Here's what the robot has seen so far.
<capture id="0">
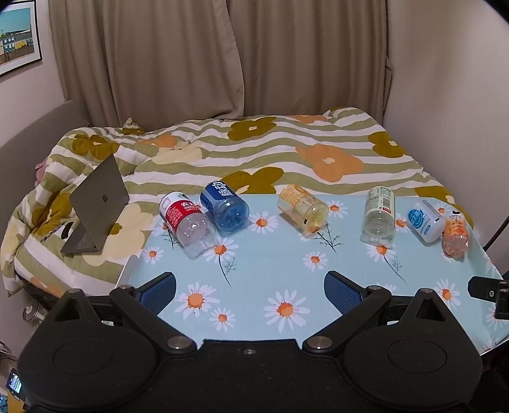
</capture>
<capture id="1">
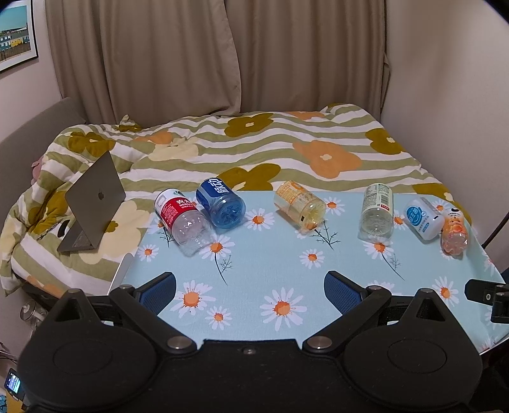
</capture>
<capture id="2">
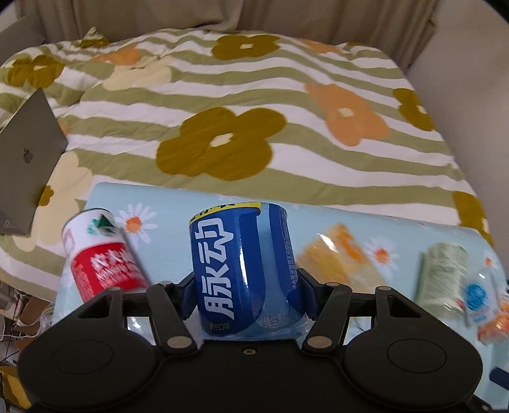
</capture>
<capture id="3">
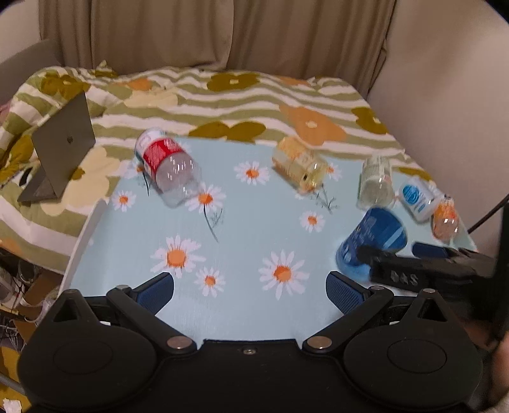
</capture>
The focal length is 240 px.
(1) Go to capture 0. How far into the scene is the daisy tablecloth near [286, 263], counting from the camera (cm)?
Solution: 37.3
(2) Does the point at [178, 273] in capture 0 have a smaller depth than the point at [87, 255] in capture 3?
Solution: no
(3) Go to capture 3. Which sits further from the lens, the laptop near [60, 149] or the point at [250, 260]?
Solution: laptop near [60, 149]
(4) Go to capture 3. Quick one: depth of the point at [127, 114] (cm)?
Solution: 77.1
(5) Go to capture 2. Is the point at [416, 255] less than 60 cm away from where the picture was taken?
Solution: yes
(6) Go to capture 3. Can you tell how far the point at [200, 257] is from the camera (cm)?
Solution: 28.5
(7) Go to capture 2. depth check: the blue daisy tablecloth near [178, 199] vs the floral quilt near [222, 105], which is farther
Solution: floral quilt
